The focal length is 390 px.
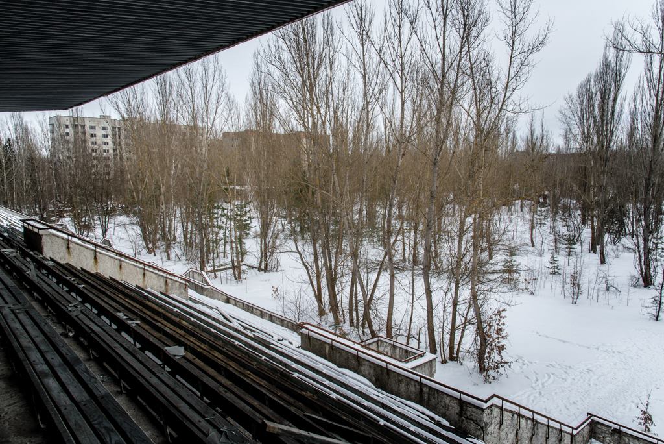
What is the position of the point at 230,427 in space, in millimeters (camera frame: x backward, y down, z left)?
(-3789, 1975, 977)

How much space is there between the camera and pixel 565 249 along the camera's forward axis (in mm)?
29203

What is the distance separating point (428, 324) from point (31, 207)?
39.5 m

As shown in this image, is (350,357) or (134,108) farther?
(134,108)

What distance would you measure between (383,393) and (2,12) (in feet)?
28.0

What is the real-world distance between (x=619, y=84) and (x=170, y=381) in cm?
3087

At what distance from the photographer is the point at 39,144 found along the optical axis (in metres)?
44.8

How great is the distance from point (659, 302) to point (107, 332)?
2203cm

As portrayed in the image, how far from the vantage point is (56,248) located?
1049cm

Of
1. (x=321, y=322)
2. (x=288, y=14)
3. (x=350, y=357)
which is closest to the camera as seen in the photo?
(x=288, y=14)

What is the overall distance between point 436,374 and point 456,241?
15251mm

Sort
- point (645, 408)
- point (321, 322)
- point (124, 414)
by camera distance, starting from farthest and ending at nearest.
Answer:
1. point (321, 322)
2. point (645, 408)
3. point (124, 414)

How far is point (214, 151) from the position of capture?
96.7 ft

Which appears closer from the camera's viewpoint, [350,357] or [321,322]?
[350,357]

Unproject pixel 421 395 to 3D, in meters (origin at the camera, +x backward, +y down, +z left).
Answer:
(-7.32, 3.22, -1.66)

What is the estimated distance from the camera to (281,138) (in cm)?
2248

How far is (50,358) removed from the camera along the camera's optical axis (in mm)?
4523

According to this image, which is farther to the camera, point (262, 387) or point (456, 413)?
point (456, 413)

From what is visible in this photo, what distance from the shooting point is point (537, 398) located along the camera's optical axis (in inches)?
475

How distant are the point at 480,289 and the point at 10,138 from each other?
51557 millimetres

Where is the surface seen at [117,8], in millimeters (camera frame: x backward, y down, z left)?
(-5715, -3092, 3111)

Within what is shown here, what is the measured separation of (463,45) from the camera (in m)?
13.2

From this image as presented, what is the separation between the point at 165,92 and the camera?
29.7m
